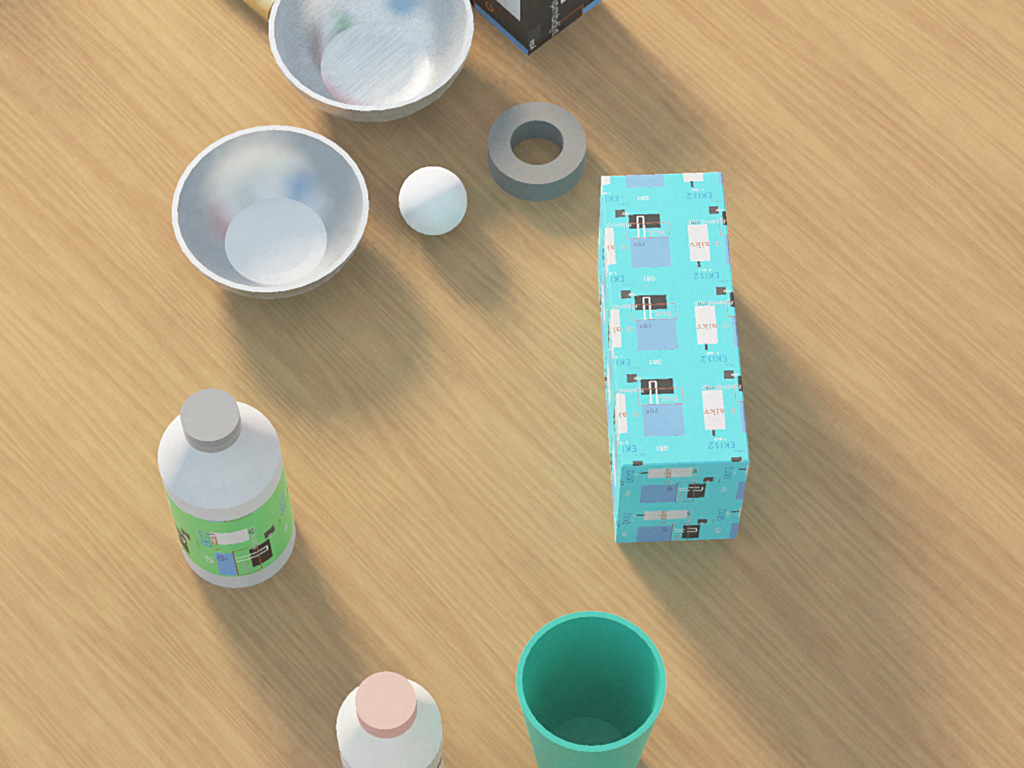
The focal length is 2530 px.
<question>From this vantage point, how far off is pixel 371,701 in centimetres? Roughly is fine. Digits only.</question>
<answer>124</answer>
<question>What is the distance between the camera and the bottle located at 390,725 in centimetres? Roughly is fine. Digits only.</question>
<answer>123</answer>
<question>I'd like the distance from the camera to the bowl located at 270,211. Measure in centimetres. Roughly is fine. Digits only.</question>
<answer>150</answer>
